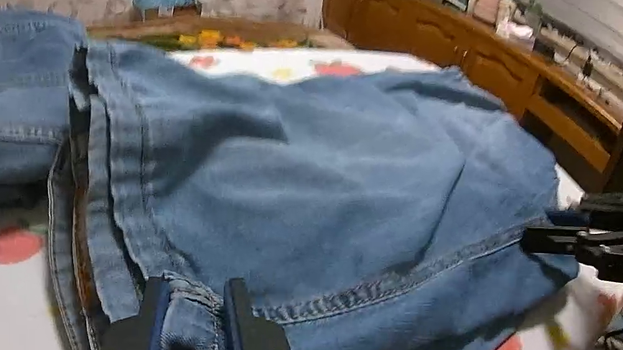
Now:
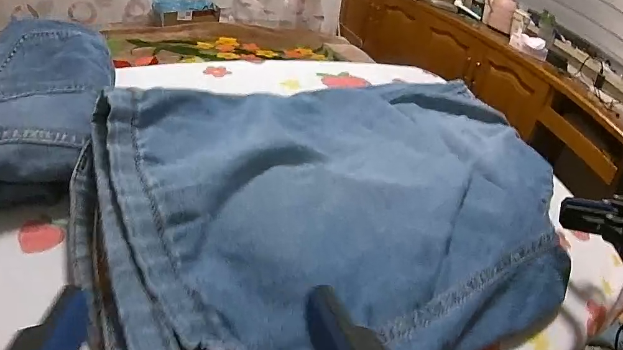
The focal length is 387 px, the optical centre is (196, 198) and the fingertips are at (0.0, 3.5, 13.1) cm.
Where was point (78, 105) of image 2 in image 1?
[54, 99]
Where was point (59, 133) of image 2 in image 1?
[34, 128]
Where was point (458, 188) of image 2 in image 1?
[453, 170]
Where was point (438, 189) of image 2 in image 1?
[433, 171]
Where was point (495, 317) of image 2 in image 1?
[492, 294]
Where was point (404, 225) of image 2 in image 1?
[396, 200]
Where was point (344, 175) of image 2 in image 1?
[335, 152]
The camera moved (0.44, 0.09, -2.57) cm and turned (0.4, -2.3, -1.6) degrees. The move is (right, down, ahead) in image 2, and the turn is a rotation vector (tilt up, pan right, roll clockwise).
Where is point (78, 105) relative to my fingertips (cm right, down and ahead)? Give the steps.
In image 1: (54, 99)
Lens distortion: too large to triangulate
Depth: about 26.9 cm
Right of the camera: about -8.7 cm
Down from the camera: about -6.8 cm
From the fingertips = (right, down, depth) - fingertips = (-8.7, -6.8, 26.9) - (0.0, 3.5, 13.1) = (-8.7, -10.3, 13.8) cm
Between the fingers? no
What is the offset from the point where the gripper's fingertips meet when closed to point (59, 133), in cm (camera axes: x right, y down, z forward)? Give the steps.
In image 1: (34, 128)
Lens distortion: too large to triangulate
Depth: about 23.8 cm
Right of the camera: about -8.9 cm
Down from the camera: about -4.2 cm
From the fingertips = (right, down, depth) - fingertips = (-8.9, -4.2, 23.8) - (0.0, 3.5, 13.1) = (-8.9, -7.7, 10.7) cm
Between the fingers? no
